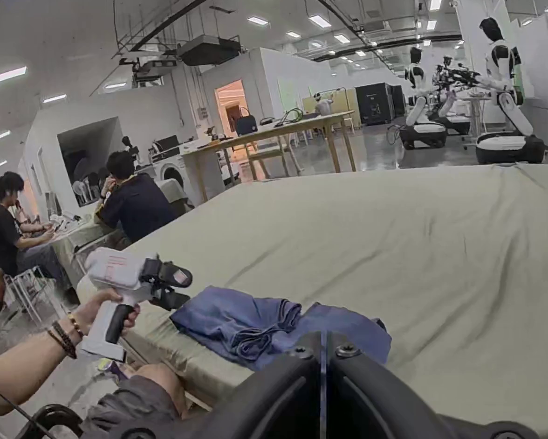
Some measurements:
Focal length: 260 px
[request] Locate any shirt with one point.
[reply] (263, 322)
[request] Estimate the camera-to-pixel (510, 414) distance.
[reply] 6.1 inches.
